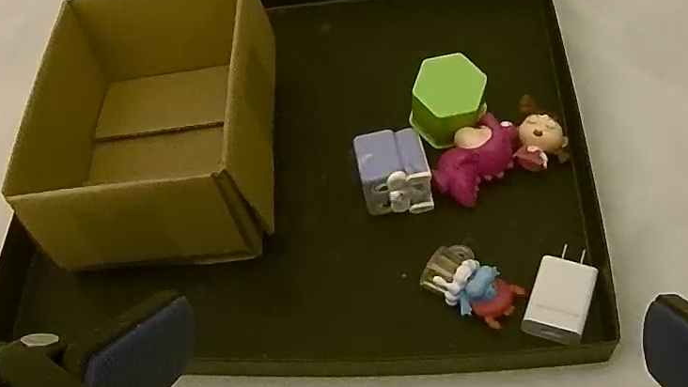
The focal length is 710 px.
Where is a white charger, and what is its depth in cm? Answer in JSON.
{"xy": [560, 300], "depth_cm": 39.5}
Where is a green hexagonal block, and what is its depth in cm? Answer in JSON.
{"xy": [447, 93], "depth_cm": 46.1}
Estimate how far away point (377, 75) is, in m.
0.54
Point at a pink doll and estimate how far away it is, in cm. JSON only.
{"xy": [494, 154], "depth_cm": 45.7}
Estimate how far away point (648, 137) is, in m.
0.48
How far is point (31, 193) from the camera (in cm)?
40.7
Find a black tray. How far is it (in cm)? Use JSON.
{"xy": [304, 347], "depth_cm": 40.4}
